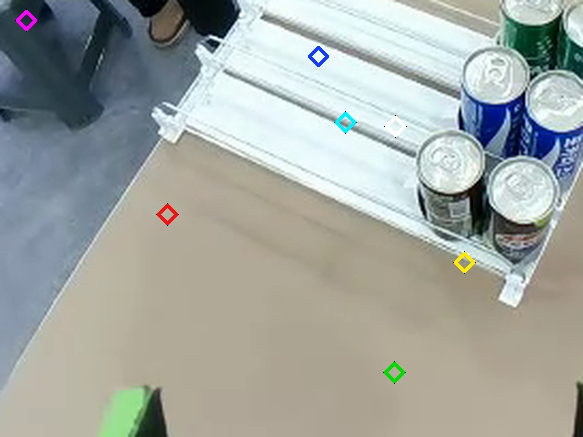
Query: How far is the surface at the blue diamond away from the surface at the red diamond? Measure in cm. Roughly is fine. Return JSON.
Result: {"answer_cm": 21}
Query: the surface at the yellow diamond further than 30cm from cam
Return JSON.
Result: {"answer": true}
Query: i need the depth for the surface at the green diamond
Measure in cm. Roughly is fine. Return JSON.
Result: {"answer_cm": 63}
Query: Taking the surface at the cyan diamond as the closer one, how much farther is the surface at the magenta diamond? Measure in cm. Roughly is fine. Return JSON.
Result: {"answer_cm": 83}
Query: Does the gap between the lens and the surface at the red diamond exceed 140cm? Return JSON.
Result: {"answer": false}
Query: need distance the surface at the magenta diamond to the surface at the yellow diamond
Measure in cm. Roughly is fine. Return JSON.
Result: {"answer_cm": 124}
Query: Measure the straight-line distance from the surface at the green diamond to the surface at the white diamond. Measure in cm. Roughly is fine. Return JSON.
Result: {"answer_cm": 22}
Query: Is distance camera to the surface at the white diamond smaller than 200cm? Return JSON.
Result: {"answer": true}
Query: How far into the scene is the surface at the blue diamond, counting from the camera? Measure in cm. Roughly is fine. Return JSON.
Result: {"answer_cm": 74}
